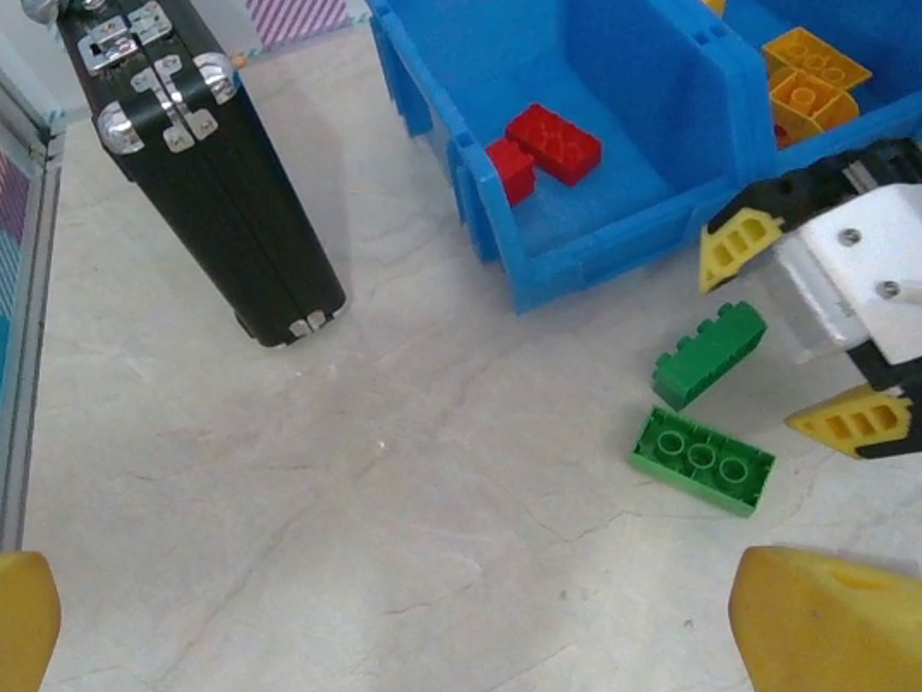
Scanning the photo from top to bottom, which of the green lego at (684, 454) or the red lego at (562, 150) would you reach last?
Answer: the green lego
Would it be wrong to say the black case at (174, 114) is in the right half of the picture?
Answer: yes
